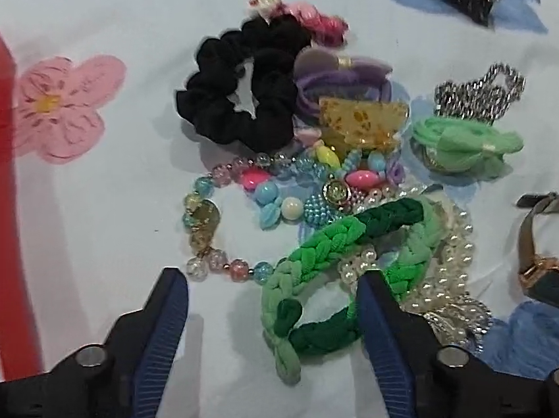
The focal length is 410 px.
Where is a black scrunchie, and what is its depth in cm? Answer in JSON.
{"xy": [274, 45], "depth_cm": 18.9}
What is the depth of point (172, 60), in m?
0.209
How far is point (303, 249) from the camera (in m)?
0.143
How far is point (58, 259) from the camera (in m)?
0.153
